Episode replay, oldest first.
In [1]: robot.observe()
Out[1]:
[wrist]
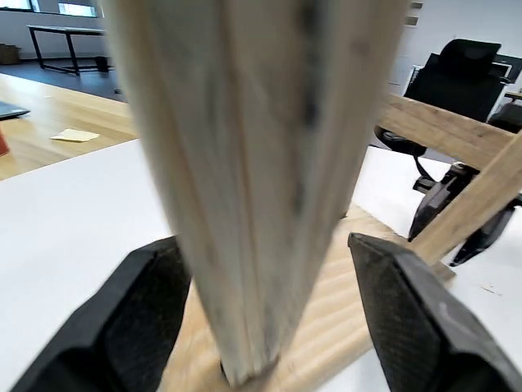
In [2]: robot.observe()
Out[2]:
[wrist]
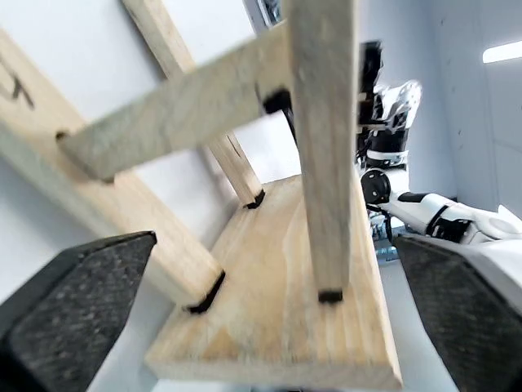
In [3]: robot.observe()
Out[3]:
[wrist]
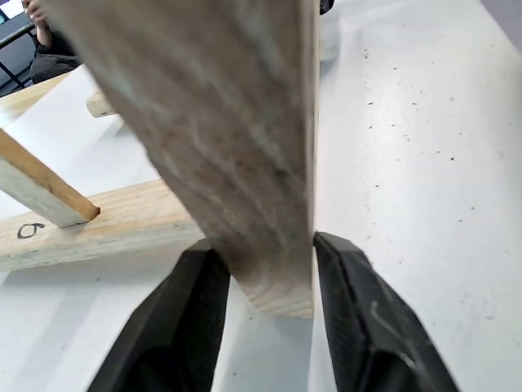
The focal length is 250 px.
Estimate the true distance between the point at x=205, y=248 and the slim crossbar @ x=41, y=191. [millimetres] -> 96 millimeters
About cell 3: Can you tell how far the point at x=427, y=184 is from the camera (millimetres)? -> 140 millimeters
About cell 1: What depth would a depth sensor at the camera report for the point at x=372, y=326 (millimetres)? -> 76 millimeters
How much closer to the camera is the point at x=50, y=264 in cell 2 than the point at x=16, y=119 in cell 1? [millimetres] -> 449 millimeters
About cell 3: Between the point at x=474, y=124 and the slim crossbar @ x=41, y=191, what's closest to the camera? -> the slim crossbar @ x=41, y=191
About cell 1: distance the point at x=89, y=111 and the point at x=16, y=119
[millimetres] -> 131 millimeters
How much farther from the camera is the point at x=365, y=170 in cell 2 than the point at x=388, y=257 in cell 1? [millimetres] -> 380 millimeters
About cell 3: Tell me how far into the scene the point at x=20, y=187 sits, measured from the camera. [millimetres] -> 112 millimeters
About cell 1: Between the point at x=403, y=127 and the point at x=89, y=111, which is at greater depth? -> the point at x=89, y=111
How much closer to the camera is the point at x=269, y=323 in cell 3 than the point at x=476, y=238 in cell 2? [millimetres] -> 211 millimeters
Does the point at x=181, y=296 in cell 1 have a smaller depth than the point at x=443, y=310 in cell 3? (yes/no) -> yes
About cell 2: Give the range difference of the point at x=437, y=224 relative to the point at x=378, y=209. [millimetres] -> -75 millimeters
